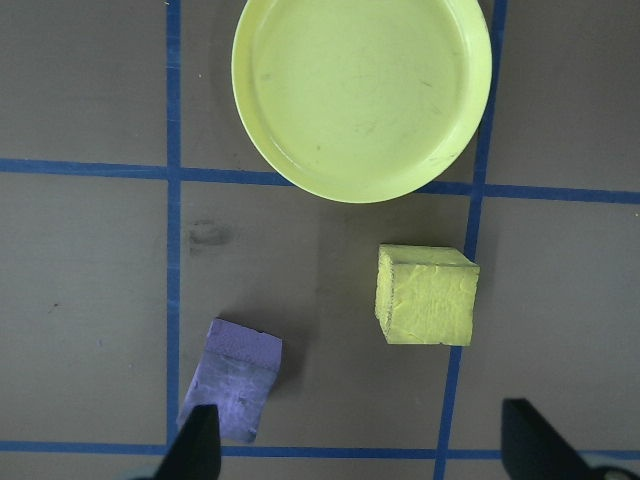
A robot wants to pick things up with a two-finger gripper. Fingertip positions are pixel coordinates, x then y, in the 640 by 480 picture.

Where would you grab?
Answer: [[363, 283], [477, 291]]

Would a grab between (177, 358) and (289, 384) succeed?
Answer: Yes

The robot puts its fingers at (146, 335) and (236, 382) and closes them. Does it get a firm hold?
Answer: No

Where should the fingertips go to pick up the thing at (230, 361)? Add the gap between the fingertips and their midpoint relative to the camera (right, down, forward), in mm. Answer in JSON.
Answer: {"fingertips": [[185, 360], [279, 391]], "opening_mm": 77, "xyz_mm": [-71, 106, 359]}

